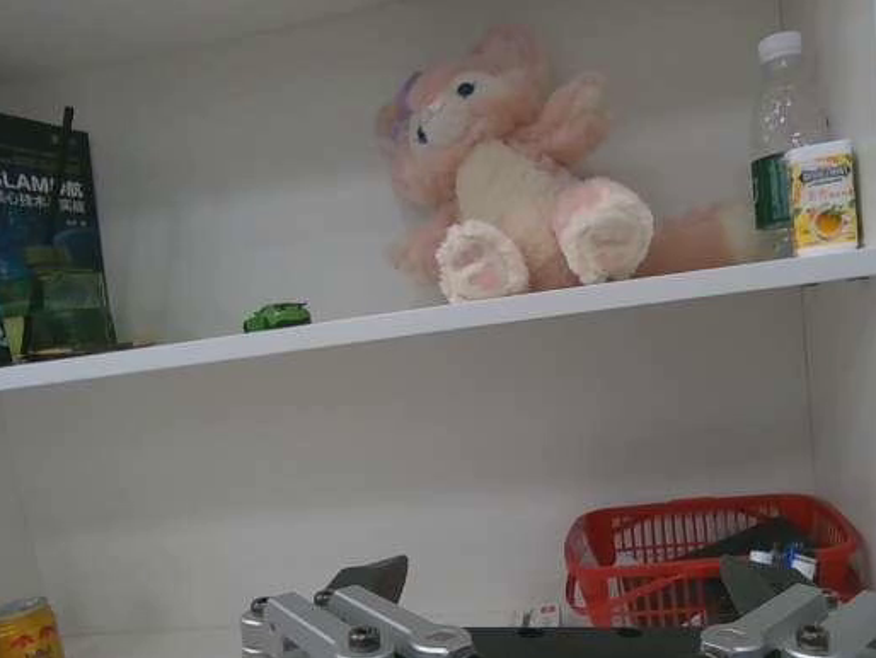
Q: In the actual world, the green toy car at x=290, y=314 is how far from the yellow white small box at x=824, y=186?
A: roughly 43.3 cm
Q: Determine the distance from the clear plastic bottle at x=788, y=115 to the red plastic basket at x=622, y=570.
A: It comes to 38.8 cm.
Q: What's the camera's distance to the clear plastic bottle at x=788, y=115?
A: Around 52.6 cm.
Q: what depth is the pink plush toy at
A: The pink plush toy sits about 59.8 cm away.
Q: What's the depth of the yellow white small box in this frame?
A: Around 48.1 cm.
